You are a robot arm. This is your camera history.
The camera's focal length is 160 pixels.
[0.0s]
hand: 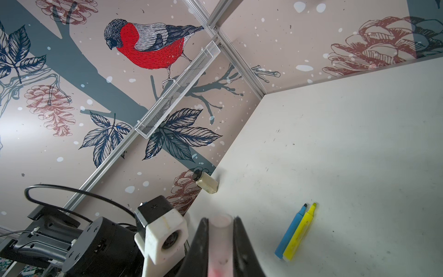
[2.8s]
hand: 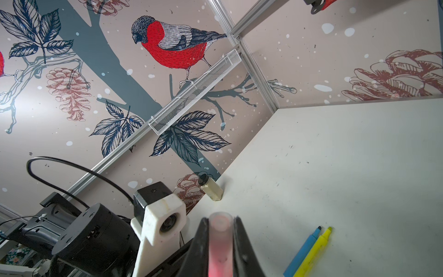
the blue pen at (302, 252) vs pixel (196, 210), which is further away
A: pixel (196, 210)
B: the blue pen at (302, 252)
A: pixel (196, 210)
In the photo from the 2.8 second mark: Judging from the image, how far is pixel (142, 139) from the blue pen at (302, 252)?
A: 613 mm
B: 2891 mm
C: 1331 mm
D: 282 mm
A: 613 mm
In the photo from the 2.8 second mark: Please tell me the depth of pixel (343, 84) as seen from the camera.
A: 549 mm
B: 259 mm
A: 549 mm
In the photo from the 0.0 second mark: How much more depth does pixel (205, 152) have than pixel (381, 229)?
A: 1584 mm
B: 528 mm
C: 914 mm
B: 528 mm
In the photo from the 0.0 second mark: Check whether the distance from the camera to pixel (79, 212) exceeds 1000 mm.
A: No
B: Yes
A: No
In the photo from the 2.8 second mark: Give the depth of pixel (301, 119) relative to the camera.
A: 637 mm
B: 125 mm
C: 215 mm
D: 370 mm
A: 637 mm
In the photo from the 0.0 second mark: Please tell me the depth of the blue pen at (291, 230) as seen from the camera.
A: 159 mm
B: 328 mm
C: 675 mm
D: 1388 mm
B: 328 mm
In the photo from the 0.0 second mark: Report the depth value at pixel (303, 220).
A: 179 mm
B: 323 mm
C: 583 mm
B: 323 mm
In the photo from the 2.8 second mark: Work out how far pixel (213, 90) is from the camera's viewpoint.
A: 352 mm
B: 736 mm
B: 736 mm
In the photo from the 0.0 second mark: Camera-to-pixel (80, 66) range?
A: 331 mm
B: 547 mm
B: 547 mm
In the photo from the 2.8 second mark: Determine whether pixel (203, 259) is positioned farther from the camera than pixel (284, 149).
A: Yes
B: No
B: No
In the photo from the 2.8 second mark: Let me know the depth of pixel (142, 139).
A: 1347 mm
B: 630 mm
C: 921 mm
B: 630 mm
